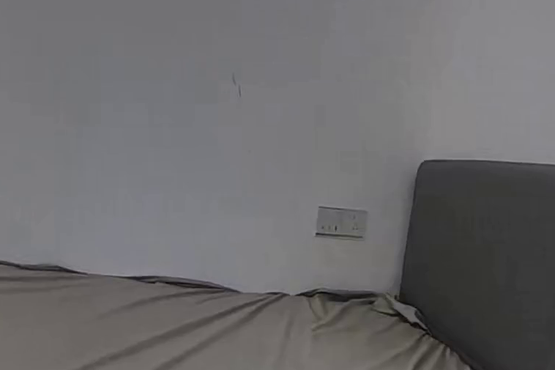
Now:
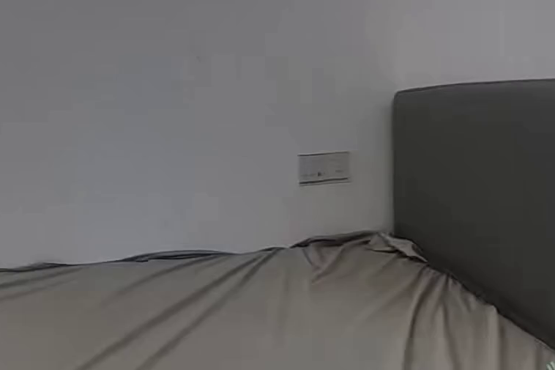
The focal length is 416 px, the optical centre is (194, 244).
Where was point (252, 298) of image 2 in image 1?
[253, 335]
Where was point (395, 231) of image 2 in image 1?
[400, 296]
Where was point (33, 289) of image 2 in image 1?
[37, 288]
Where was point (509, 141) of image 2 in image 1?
[525, 220]
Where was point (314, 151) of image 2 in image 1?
[333, 205]
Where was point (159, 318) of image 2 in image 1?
[160, 338]
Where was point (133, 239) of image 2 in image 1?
[144, 260]
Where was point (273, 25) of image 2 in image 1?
[316, 77]
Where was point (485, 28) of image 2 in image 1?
[516, 112]
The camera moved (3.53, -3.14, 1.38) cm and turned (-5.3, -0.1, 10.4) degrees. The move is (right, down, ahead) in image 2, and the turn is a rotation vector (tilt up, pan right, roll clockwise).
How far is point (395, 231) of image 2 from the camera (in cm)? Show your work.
In image 1: (400, 296)
Lens distortion: too large to triangulate
Depth by eye ≈ 132.2 cm
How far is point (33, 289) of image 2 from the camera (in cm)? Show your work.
In image 1: (37, 288)
Lens distortion: too large to triangulate
Depth by eye ≈ 119.0 cm
